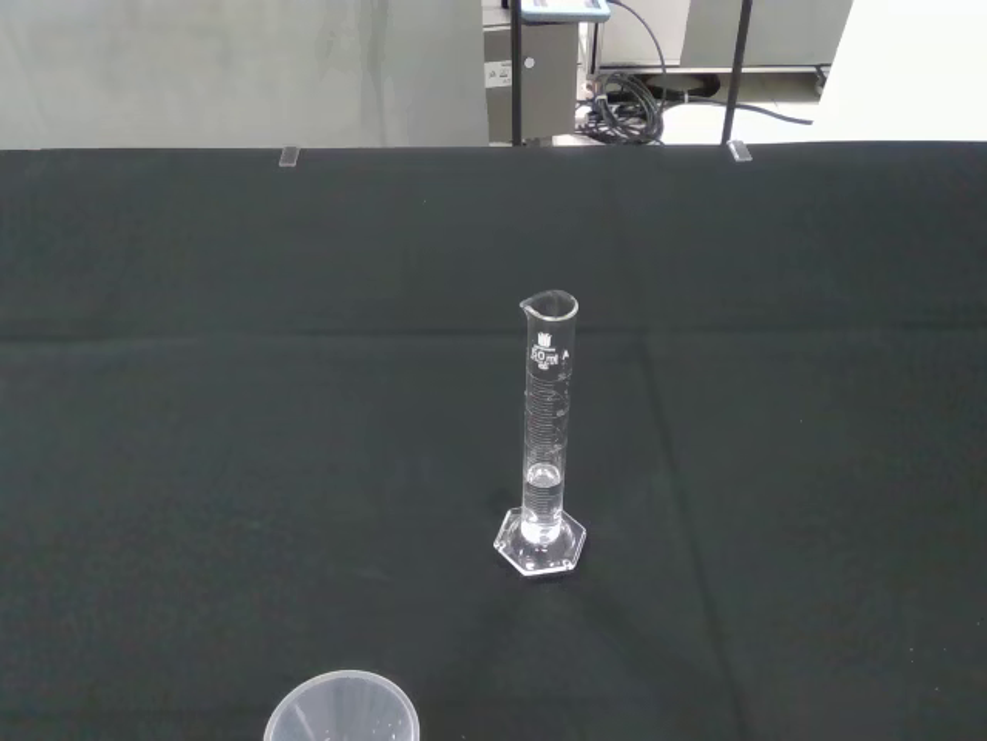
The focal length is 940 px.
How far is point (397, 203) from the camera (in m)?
0.962
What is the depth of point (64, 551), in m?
0.620
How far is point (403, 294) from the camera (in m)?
0.842
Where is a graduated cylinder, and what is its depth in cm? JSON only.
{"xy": [543, 465], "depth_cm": 57.6}
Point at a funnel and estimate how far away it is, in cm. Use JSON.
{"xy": [341, 707], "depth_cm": 46.1}
